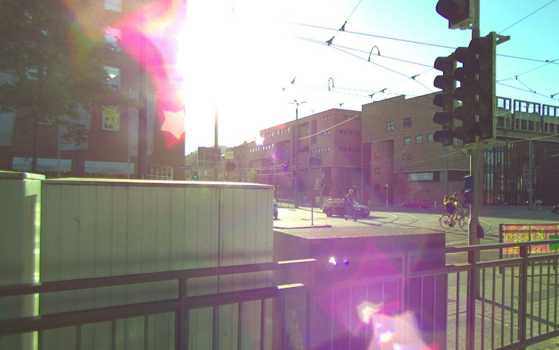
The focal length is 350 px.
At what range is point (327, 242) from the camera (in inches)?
447

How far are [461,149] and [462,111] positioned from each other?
69 cm

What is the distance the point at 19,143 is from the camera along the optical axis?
78.1ft

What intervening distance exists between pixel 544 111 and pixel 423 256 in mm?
80439

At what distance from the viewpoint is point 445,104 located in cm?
524

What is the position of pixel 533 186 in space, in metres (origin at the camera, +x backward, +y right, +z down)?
(-62.97, 47.76, 2.07)

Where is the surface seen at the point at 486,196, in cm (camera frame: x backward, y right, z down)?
(-6289, 3854, 387)

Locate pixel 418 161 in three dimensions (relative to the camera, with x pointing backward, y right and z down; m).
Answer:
(-65.04, 26.41, -2.43)

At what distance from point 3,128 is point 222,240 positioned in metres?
15.4

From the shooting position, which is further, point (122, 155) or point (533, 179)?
point (533, 179)

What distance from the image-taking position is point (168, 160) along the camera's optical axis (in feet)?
91.0

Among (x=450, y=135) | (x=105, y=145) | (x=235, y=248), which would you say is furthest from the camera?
(x=105, y=145)

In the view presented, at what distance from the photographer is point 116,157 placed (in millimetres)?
26255

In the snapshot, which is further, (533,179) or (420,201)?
(533,179)

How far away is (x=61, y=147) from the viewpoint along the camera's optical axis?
20.8 meters

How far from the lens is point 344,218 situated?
2315cm

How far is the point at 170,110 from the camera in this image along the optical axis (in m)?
27.9

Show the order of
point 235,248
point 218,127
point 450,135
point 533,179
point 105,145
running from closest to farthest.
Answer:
point 450,135 < point 235,248 < point 105,145 < point 218,127 < point 533,179

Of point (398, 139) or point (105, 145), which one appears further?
point (398, 139)

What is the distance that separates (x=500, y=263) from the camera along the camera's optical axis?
6887mm

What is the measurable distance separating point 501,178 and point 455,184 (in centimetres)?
995

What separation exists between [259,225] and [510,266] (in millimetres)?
12338

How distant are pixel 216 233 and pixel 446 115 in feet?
33.7
